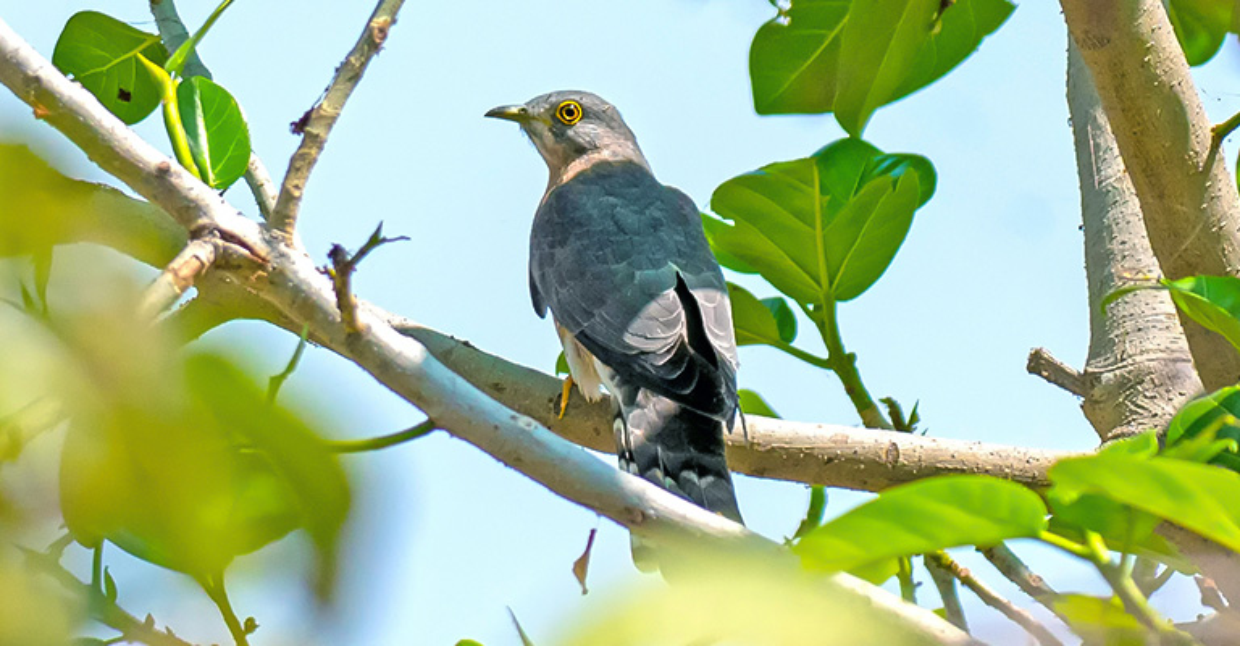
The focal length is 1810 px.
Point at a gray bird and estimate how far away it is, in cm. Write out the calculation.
Location: (632, 296)
Opposite edges: (557, 92), (732, 519)
Size in pixels = √((732 − 557)² + (519 − 92)²) = 461 px
Actual size ≈ 27.5 cm
Distance from the camera = focal length × actual size ÷ size in pixels = 1810 × 27.5 ÷ 461 = 108.0 cm
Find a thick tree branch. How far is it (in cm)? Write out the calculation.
Location: (1116, 259)
Opposite edges: (1074, 46), (1145, 430)
Size in pixels = √((1145 − 1074)² + (430 − 46)²) = 391 px
Actual size ≈ 20.5 cm
Distance from the camera = focal length × actual size ÷ size in pixels = 1810 × 20.5 ÷ 391 = 94.9 cm
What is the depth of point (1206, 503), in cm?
44.4
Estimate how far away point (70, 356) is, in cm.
35.5
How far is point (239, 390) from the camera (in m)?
0.367
